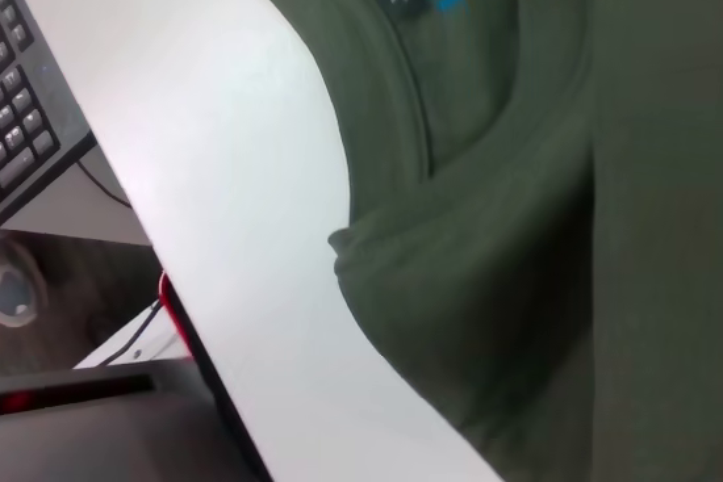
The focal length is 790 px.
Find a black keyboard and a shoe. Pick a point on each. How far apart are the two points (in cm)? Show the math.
Black keyboard: at (26, 133), depth ≈ 53.9 cm
Shoe: at (3, 284), depth ≈ 106.9 cm
Gap in the image plane ≈ 32.2 cm
Depth gap = 106.9 - 53.9 = 53.0 cm
Distance = √(gap in the image plane² + depth gap²) = √(32.2² + 53.0²) = 62.0 cm
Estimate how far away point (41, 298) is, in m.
1.129
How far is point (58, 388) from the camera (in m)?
0.577
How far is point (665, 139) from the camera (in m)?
0.211
